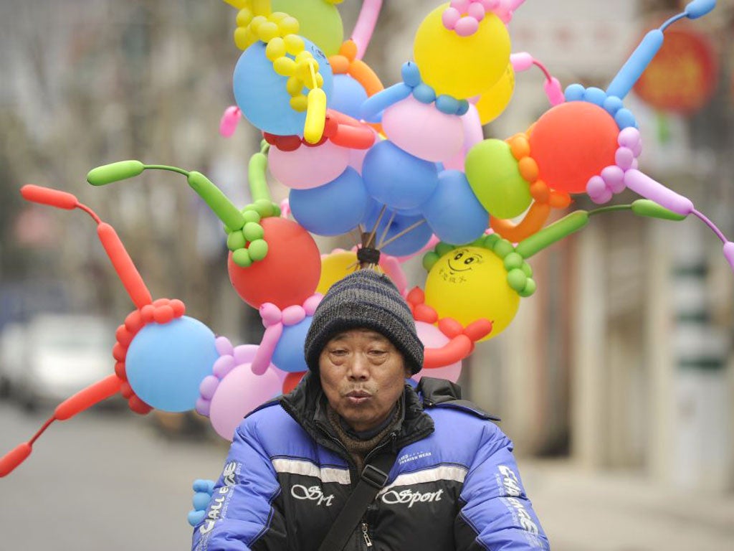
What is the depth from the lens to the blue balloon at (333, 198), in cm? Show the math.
Opposite edges: (293, 216), (365, 188)
True size parallel to the image plane: about 25.1 cm
Size in the image = sqrt((365 - 293)^2 + (216 - 188)^2) = 77 px
Focal length: about 2750 px
Distance from the camera = focal length * true size / size in the image = 2750 * 25.1 / 77 = 896.4 cm
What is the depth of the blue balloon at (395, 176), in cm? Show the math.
Opposite edges: (363, 159), (432, 194)
True size parallel to the image plane: about 24.8 cm
Size in the image = sqrt((432 - 363)^2 + (194 - 159)^2) = 77 px
Distance from the camera = focal length * true size / size in the image = 2750 * 24.8 / 77 = 885.7 cm
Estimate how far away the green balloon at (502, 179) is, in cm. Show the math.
Opposite edges: (478, 143), (515, 217)
True size parallel to the image plane: about 26.9 cm
Size in the image = sqrt((515 - 478)^2 + (217 - 143)^2) = 83 px
Distance from the camera = focal length * true size / size in the image = 2750 * 26.9 / 83 = 891.3 cm
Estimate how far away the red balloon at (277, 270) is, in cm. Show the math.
Opposite edges: (227, 263), (320, 263)
True size parallel to the image plane: about 29.8 cm
Size in the image = 320 - 227 = 93 px
Distance from the camera = focal length * true size / size in the image = 2750 * 29.8 / 93 = 881.2 cm
